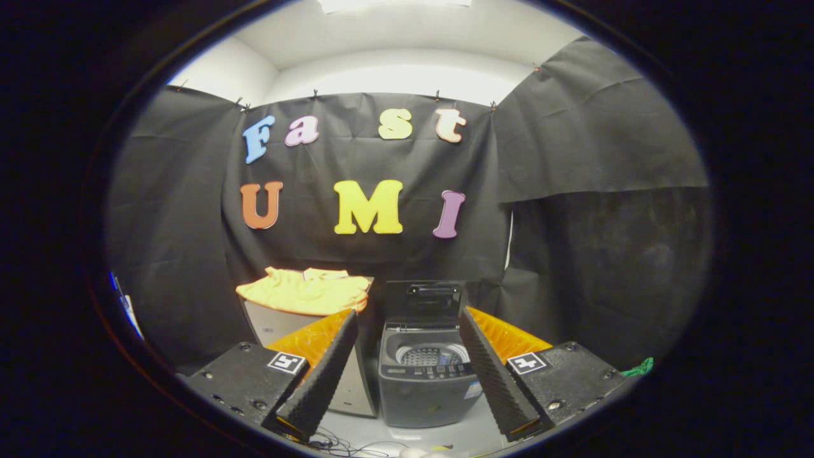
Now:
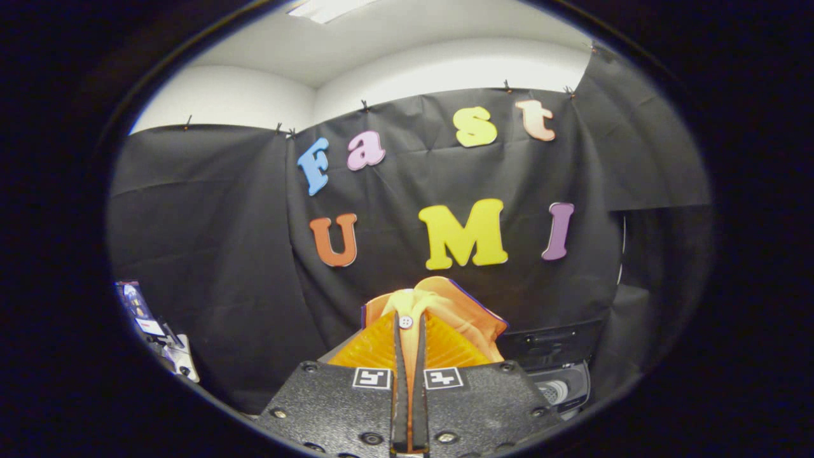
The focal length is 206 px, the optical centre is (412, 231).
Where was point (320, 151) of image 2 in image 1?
[266, 127]
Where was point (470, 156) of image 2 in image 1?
[385, 146]
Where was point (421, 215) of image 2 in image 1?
[335, 187]
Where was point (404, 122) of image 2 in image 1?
[341, 112]
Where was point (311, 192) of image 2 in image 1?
[248, 160]
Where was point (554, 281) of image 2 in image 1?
[447, 258]
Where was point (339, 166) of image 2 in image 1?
[277, 141]
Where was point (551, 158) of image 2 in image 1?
[452, 156]
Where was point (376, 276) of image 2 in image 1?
[291, 239]
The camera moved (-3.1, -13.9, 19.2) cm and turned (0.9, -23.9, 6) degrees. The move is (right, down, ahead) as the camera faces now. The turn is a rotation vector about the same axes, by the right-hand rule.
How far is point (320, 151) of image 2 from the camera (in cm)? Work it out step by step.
In image 1: (266, 127)
Lens distortion: too large to triangulate
Depth by eye: about 100.2 cm
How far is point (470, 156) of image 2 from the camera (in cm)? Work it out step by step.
In image 1: (385, 146)
Lens distortion: too large to triangulate
Depth by eye: about 81.2 cm
